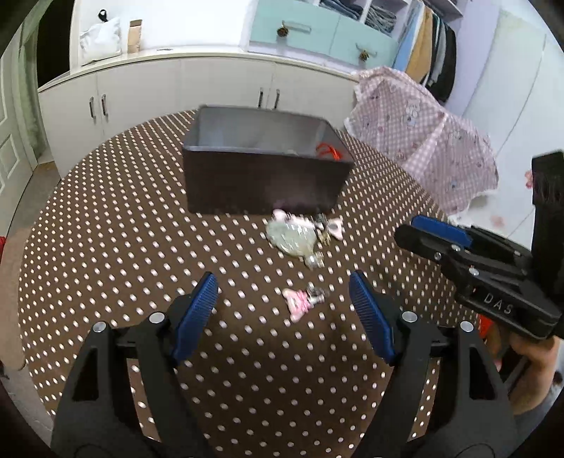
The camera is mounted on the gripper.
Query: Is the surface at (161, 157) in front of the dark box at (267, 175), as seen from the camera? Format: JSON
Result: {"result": false}
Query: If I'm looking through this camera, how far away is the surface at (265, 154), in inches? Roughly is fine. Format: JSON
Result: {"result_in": 6}
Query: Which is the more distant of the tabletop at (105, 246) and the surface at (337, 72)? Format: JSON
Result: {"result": "surface at (337, 72)"}
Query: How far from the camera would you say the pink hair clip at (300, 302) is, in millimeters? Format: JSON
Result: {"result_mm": 145}
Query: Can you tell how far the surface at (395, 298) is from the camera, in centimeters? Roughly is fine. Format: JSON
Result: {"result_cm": 17}
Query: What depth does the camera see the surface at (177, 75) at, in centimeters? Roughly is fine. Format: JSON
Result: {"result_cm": 62}
